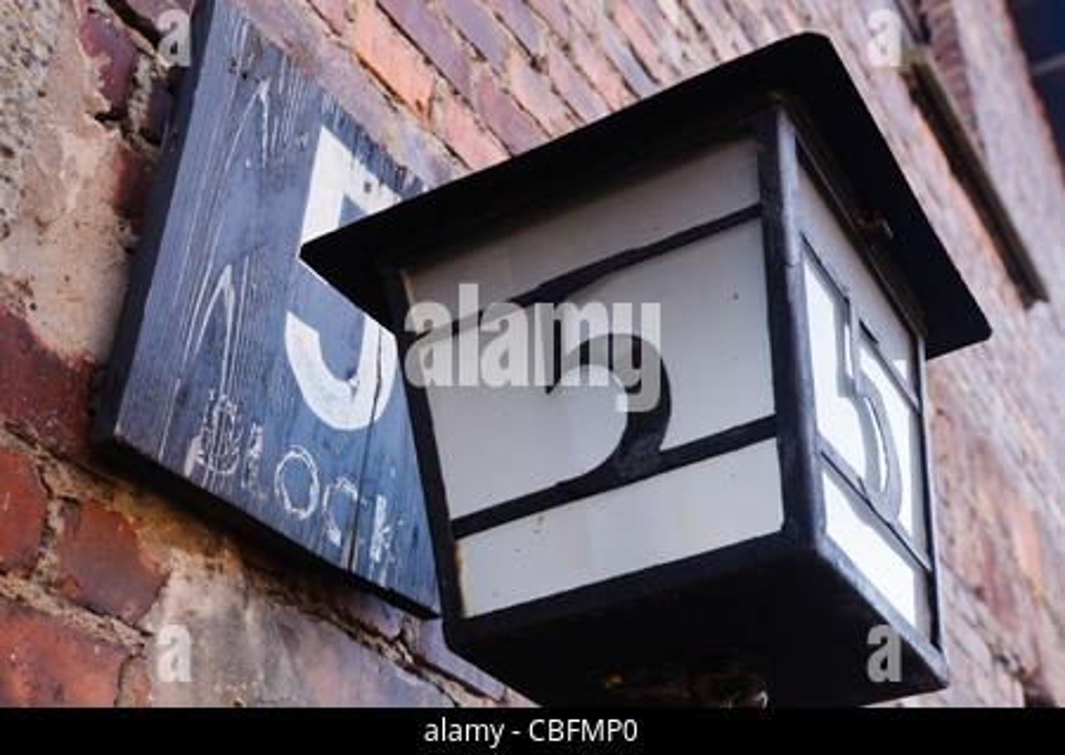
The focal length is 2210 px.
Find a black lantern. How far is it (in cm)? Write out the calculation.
Position in the image: (678, 396)
Edges: (654, 98), (711, 699)
Span in pixels = √((711 − 654)² + (699 − 98)²) = 604 px
True span ≈ 39.5 cm
Depth = focal length × true span ÷ span in pixels = 2210 × 39.5 ÷ 604 = 144.5 cm
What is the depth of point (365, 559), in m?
1.656
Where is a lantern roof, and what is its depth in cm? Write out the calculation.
Position in the image: (666, 128)
Edges: (306, 247), (898, 171)
Span in pixels = √((898 − 306)² + (247 − 171)²) = 597 px
True span ≈ 40.9 cm
Depth = focal length × true span ÷ span in pixels = 2210 × 40.9 ÷ 597 = 151.4 cm
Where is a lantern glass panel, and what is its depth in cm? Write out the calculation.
Position in the image: (588, 403)
Edges: (507, 607), (701, 147)
Span in pixels = √((701 − 507)² + (607 − 147)²) = 499 px
True span ≈ 32.5 cm
Depth = focal length × true span ÷ span in pixels = 2210 × 32.5 ÷ 499 = 143.9 cm
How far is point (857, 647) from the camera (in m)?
1.435
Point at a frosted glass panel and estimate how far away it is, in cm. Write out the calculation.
Position in the image: (592, 401)
Edges: (441, 443), (763, 297)
Span in pixels = √((763 − 441)² + (443 − 297)²) = 354 px
True span ≈ 23.0 cm
Depth = focal length × true span ÷ span in pixels = 2210 × 23.0 ÷ 354 = 143.6 cm
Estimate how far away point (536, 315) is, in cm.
148.5
